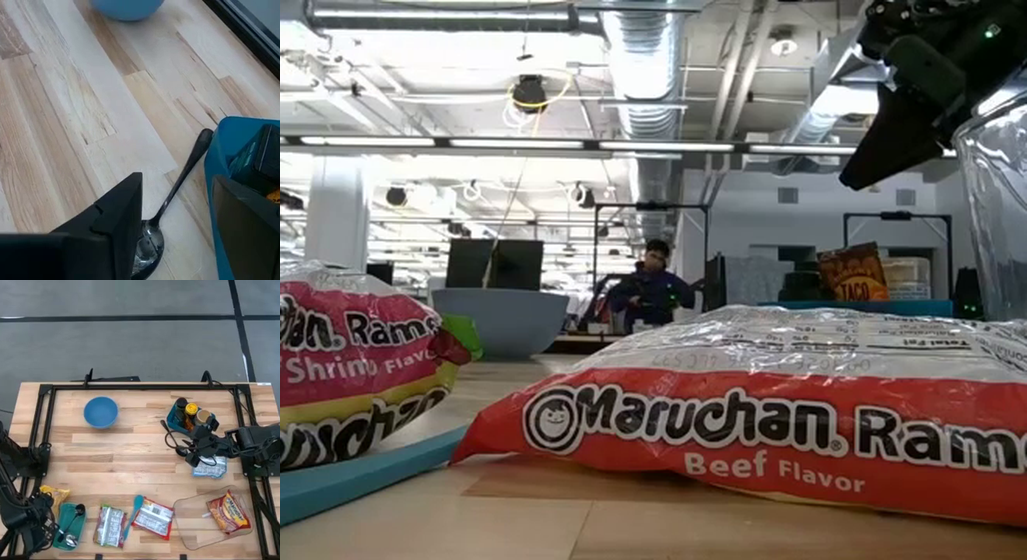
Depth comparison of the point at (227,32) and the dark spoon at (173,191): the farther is the point at (227,32).
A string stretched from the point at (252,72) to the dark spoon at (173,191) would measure 24.2 centimeters.
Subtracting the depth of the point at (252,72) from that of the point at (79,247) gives -34.7 centimeters.
